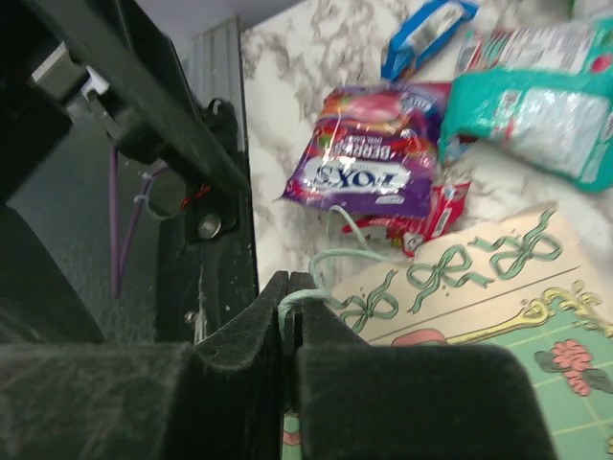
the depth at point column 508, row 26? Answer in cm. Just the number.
38.2
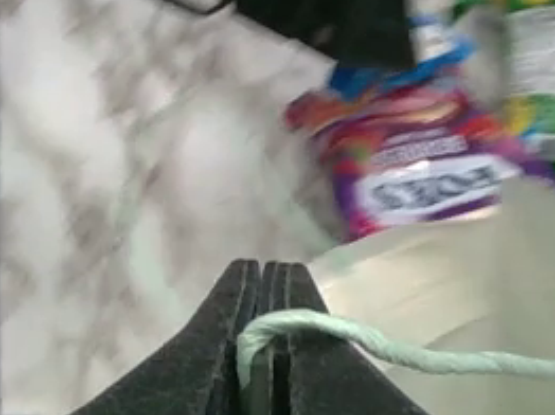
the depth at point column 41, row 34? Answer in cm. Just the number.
61.6
